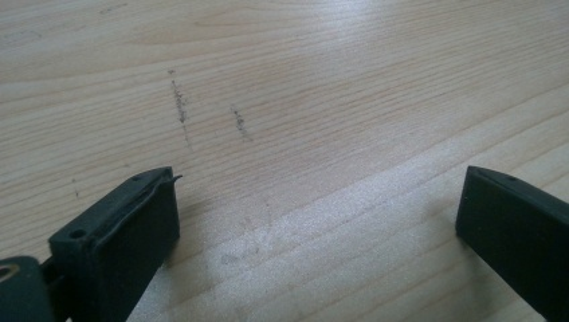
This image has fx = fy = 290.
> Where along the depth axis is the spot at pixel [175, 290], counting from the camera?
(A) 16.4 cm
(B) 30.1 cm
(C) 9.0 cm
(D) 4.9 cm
C
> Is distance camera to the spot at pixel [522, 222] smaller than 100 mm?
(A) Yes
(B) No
A
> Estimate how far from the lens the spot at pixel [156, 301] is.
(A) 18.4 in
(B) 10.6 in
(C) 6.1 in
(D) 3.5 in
D
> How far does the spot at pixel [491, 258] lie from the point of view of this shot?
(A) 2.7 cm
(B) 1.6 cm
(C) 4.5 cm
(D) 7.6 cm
D
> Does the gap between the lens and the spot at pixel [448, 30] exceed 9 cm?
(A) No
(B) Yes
B
